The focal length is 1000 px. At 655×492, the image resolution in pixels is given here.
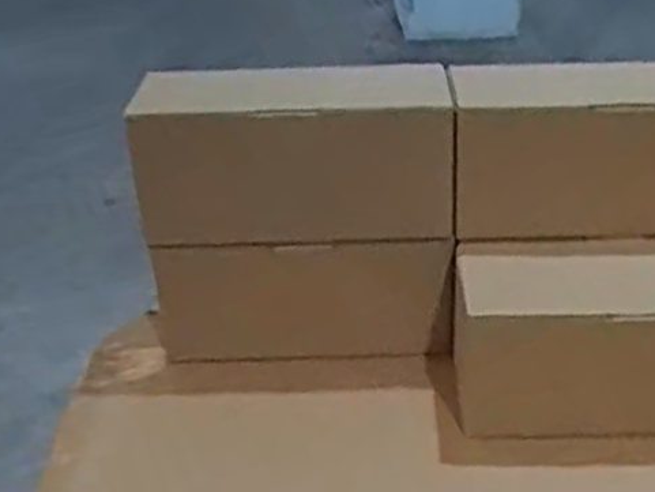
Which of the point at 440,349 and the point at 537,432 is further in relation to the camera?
the point at 440,349

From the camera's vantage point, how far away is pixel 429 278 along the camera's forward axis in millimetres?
714

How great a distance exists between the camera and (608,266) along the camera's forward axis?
655 mm

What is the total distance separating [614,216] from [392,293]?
0.166 metres

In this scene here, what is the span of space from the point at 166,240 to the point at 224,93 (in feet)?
0.369

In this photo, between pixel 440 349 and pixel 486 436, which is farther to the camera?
pixel 440 349

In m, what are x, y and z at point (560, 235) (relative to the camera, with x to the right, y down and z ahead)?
(0.165, -0.008, 0.699)

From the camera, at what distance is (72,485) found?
66.0cm

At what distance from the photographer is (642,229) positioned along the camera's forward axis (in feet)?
2.294

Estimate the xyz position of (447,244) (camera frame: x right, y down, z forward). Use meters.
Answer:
(0.085, -0.001, 0.702)

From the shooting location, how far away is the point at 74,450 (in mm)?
673

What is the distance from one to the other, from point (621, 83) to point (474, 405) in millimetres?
252

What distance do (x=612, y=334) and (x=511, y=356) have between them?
0.064m

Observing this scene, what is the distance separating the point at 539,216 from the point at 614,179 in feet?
0.186

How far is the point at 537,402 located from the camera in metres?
0.645

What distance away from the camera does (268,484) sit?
26.81 inches

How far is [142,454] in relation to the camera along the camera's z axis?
0.684 metres

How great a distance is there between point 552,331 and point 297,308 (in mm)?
203

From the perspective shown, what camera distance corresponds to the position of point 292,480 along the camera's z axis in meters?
0.679

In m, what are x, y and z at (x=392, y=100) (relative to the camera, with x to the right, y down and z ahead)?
(0.043, -0.096, 0.658)
